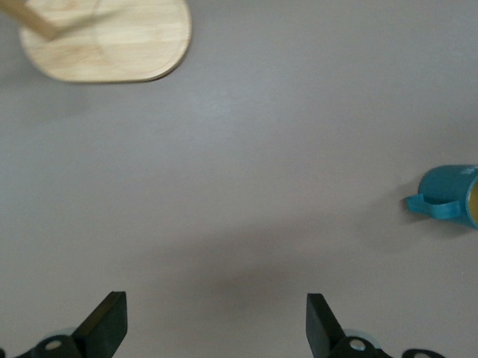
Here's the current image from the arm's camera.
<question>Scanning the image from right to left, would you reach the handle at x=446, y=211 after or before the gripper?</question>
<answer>before</answer>
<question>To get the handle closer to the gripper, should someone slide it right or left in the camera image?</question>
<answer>left</answer>
